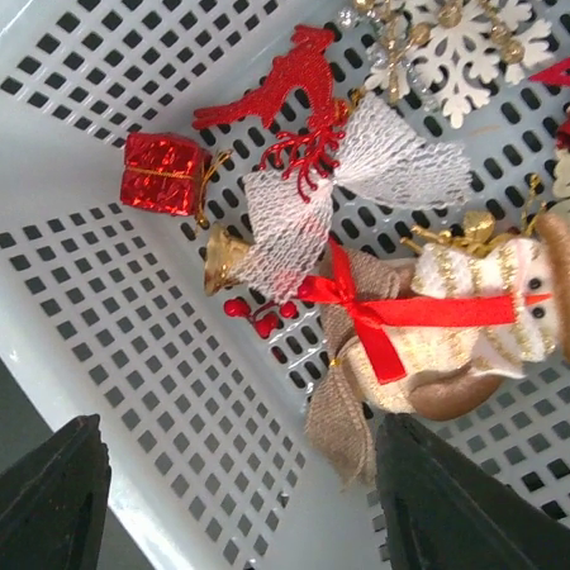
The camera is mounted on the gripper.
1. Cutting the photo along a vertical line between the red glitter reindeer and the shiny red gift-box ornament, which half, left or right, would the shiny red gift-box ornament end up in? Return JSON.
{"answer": "left"}
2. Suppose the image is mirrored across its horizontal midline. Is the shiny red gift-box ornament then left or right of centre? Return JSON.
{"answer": "left"}
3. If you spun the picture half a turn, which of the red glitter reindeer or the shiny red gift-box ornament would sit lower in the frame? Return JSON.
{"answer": "the red glitter reindeer"}
